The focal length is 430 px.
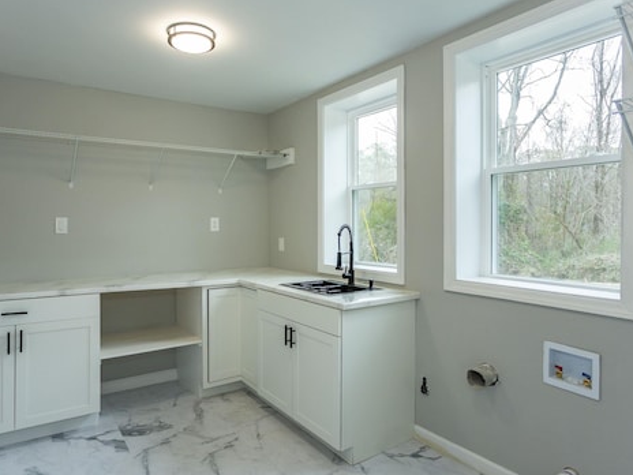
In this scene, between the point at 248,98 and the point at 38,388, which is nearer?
the point at 38,388

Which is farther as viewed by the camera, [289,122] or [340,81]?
[289,122]

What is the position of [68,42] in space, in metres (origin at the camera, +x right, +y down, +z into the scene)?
(-1.44, -1.13, 2.43)

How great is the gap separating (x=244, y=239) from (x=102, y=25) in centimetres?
214

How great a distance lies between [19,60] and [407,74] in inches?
96.8

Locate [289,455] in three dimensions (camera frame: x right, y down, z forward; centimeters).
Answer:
(-15, 121, 240)

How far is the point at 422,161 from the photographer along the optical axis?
8.42ft

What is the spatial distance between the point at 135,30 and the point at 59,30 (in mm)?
419

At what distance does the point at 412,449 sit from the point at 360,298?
935 millimetres

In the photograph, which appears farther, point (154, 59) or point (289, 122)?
point (289, 122)

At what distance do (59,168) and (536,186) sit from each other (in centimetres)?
314

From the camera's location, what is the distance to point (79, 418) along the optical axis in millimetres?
2675

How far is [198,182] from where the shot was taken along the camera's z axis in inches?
145

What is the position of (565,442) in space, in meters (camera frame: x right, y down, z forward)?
(1.10, 0.91, 1.96)

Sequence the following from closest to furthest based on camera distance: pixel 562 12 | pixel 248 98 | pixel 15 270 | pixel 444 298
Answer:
pixel 562 12
pixel 444 298
pixel 15 270
pixel 248 98

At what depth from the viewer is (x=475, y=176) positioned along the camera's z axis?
7.97 feet

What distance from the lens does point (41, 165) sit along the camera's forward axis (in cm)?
303

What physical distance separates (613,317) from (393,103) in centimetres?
191

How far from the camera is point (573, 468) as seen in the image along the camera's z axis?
6.31 feet

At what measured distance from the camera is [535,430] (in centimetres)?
206

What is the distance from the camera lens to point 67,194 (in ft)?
10.3

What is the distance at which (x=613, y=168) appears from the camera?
77.0 inches

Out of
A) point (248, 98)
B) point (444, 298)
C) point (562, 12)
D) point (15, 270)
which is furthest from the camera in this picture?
point (248, 98)
